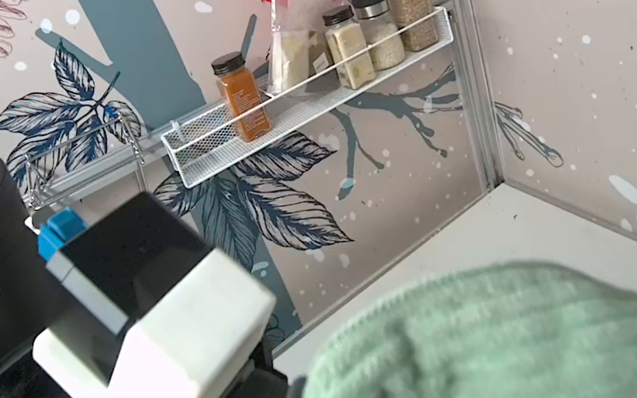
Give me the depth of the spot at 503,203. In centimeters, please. 94.1 cm
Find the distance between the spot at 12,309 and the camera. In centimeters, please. 19.3 cm
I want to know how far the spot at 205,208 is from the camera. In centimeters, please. 80.3 cm
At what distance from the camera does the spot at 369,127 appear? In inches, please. 35.0 in
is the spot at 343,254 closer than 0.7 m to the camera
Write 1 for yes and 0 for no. 0
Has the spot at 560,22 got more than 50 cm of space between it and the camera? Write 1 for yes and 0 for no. 1
